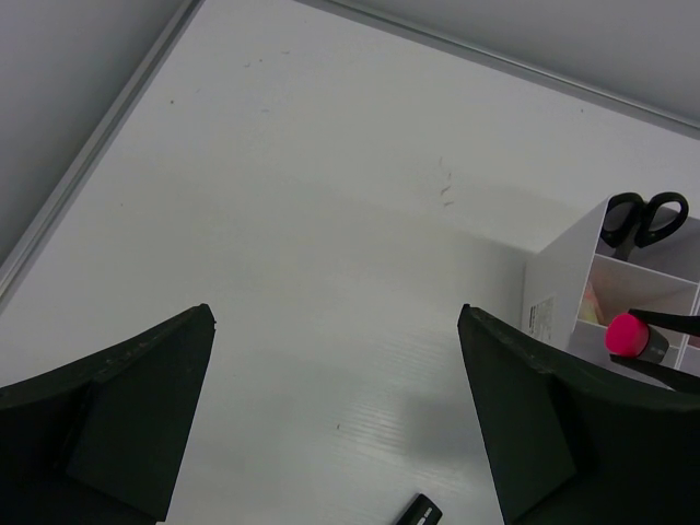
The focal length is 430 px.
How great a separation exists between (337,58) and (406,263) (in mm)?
283

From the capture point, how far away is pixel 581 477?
73mm

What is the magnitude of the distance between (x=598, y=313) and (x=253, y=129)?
0.400 m

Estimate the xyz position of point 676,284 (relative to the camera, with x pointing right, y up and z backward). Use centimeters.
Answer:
(26.9, -1.9, -35.4)

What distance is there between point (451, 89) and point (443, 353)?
34.0cm

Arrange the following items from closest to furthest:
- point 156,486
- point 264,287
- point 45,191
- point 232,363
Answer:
point 156,486 < point 232,363 < point 264,287 < point 45,191

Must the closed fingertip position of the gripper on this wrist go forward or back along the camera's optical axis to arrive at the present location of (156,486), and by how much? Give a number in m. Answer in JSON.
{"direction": "back", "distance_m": 0.042}

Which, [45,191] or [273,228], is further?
[45,191]

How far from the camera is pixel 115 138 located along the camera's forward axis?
0.446 metres

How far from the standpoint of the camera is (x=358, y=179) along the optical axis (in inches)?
18.58

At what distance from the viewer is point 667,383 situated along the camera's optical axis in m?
0.245

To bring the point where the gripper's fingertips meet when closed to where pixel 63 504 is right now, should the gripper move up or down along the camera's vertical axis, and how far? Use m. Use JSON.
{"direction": "down", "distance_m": 0.024}

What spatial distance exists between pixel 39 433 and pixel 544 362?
0.095m

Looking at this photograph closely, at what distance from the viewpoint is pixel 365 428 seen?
1.225 feet

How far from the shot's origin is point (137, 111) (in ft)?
1.510

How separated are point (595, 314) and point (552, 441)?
0.327 m

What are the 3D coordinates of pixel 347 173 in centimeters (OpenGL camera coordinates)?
(-0.8, 9.8, -47.3)

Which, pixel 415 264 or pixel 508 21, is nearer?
pixel 415 264

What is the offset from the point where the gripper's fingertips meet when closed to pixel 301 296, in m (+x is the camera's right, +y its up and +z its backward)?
(-0.044, -0.014, -0.262)

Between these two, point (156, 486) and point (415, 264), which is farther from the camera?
point (415, 264)

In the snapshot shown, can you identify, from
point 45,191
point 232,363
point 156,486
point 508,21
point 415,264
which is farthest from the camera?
point 508,21

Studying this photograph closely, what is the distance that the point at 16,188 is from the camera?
44.9 centimetres

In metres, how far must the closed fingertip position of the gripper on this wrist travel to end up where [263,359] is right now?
0.254

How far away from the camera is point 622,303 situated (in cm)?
40.3

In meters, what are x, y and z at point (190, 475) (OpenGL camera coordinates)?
(-0.130, -0.169, -0.338)

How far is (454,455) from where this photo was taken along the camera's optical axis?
37.6 cm

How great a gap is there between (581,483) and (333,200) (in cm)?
40.3
